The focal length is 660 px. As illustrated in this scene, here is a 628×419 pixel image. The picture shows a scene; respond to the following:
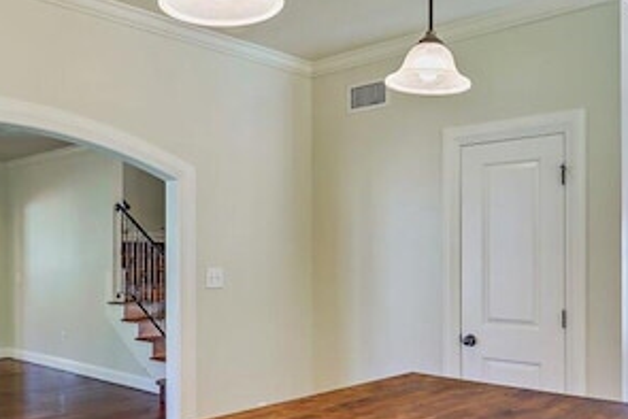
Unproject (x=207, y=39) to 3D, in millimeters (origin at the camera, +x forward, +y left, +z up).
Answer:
(4148, 653, 1033)

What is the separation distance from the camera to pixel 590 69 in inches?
138

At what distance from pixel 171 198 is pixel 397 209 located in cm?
145

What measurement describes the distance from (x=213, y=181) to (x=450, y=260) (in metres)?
1.55

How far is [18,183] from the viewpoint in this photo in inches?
365

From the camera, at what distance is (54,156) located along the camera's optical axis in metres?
8.52

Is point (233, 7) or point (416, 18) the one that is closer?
point (233, 7)

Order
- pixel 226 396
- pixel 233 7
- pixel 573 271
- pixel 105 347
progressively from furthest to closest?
pixel 105 347
pixel 226 396
pixel 573 271
pixel 233 7

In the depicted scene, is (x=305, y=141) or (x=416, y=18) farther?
(x=305, y=141)

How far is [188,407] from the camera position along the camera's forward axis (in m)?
3.87

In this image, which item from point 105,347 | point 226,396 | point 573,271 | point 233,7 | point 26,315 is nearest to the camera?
point 233,7

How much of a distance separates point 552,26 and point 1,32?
283 centimetres

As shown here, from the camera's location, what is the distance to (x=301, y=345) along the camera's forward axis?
4.65 meters

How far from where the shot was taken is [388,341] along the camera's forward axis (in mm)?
4303

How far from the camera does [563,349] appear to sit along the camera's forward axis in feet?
11.4

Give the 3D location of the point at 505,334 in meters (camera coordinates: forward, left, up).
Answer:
(3.73, -1.11, -0.73)

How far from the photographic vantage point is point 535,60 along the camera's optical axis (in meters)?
3.73

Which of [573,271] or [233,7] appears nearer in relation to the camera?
[233,7]

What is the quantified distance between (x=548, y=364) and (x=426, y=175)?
53.8 inches

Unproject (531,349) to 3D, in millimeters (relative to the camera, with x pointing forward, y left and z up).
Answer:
(3611, -1216, -792)

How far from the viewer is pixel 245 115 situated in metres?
4.42

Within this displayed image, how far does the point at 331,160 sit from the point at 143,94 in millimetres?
1440

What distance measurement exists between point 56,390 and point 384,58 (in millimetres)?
5008
